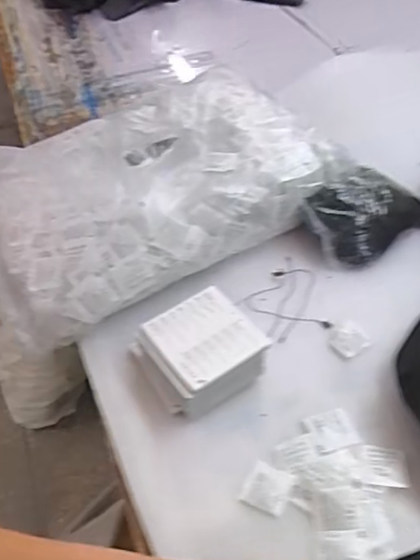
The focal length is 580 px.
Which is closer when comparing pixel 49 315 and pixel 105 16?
pixel 49 315

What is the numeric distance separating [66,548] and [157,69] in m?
0.954

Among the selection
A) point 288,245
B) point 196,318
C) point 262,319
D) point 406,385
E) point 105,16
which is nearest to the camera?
point 406,385

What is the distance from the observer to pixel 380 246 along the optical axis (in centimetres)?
70.0

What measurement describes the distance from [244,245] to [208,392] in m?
0.216

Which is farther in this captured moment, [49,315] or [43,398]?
[43,398]

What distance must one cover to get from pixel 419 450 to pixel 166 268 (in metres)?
0.318

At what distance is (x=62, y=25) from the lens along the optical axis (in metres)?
1.277

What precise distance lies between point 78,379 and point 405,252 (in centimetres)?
97.3

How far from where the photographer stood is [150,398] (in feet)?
1.927

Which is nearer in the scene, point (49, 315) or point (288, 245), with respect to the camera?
point (49, 315)

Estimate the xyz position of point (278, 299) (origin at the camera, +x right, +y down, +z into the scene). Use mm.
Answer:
(79, 23, 666)

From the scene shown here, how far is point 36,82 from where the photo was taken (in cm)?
109.9

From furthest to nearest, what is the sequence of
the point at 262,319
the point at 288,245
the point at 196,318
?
the point at 288,245
the point at 262,319
the point at 196,318

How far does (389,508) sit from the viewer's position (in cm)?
48.5

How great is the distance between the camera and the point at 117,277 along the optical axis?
0.630m

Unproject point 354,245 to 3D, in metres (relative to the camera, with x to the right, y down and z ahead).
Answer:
(0.172, -0.041, 0.679)

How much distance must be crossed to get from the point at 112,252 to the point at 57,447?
0.953 m

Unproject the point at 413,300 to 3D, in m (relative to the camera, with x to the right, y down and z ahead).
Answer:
(0.228, 0.023, 0.639)

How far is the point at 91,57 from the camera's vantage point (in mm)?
1166

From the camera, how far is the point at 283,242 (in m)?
0.724

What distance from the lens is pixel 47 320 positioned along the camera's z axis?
63.7 centimetres

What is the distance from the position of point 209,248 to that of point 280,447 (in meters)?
0.243
